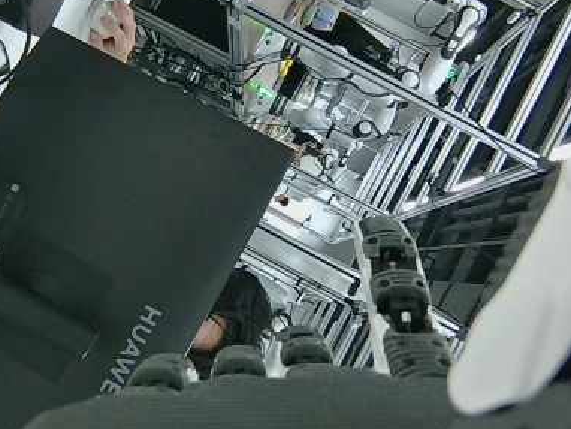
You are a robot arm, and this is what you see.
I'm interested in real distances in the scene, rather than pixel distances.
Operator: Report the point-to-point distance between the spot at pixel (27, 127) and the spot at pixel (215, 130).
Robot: 20.6cm
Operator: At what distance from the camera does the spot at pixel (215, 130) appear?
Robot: 72.8cm
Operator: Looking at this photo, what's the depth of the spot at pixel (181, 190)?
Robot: 71.9cm
